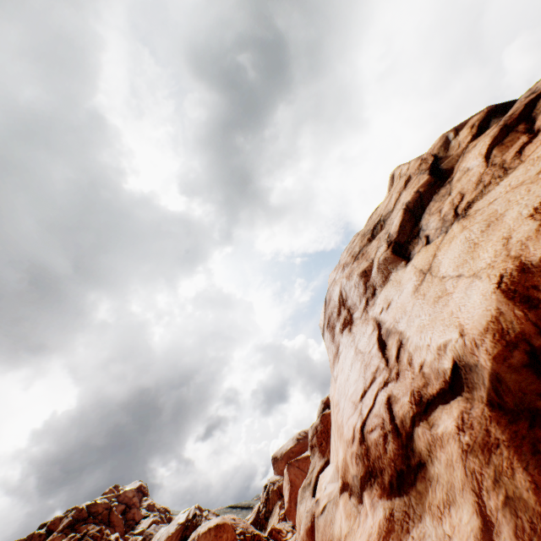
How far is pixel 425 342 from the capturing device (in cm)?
581

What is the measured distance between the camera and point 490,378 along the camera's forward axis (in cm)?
416

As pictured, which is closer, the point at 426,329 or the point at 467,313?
the point at 467,313

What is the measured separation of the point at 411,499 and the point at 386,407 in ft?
5.30

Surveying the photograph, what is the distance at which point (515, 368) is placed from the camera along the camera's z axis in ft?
12.9

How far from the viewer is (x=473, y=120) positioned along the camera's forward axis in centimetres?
912

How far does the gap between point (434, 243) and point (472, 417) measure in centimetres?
465

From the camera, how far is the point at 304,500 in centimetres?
1465

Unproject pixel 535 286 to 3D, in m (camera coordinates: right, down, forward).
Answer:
(3.78, 0.23, 3.85)

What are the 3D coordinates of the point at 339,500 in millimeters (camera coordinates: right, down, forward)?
(1991, 6632, 7816)

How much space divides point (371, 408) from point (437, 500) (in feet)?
7.27

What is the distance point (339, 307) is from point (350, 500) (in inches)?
286

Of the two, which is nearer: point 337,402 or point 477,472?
point 477,472

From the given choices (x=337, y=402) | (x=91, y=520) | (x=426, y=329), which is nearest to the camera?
(x=426, y=329)

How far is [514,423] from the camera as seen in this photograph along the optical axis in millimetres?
3887

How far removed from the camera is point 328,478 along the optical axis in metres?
9.03

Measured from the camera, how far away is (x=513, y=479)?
3.51 metres

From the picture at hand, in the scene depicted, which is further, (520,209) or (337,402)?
(337,402)

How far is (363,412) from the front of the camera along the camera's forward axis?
7035 millimetres

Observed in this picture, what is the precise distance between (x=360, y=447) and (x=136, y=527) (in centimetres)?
10167

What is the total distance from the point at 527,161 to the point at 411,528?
7400 millimetres

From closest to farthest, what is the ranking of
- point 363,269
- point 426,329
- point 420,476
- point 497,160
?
point 420,476
point 426,329
point 497,160
point 363,269

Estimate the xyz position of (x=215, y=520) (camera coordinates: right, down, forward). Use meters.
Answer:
(-6.34, 29.06, 31.47)
